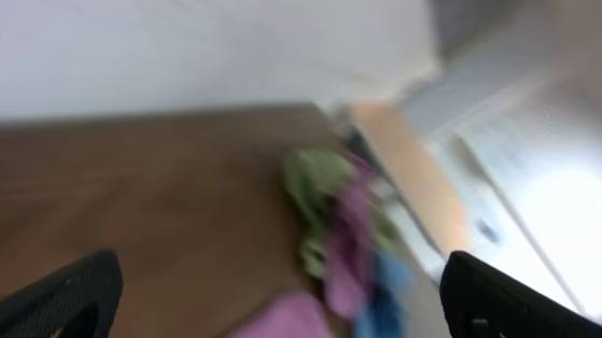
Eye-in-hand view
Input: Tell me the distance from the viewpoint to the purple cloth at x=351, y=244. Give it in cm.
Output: Roughly 54.7 cm
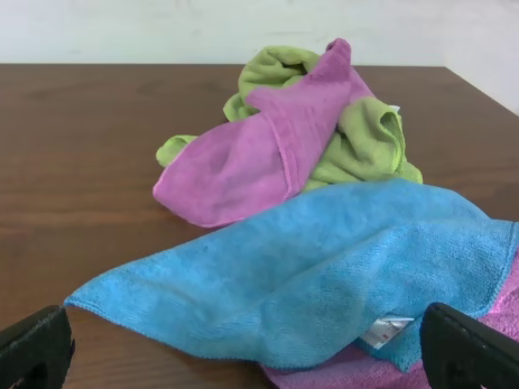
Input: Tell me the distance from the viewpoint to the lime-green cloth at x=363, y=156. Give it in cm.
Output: Roughly 34.0 cm
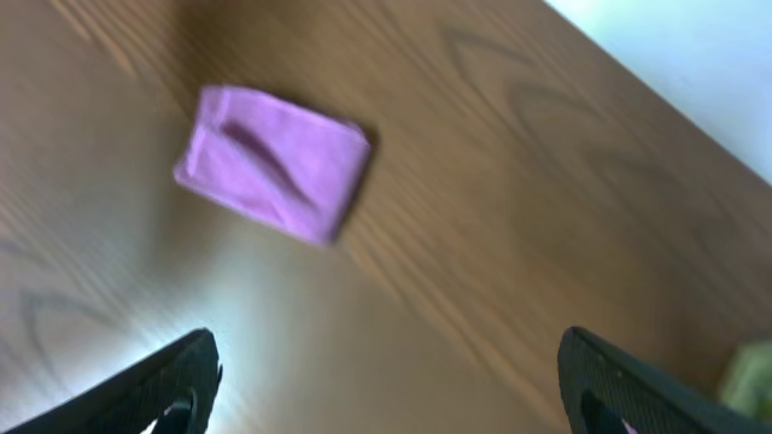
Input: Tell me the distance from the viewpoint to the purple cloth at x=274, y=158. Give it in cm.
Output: Roughly 35.7 cm
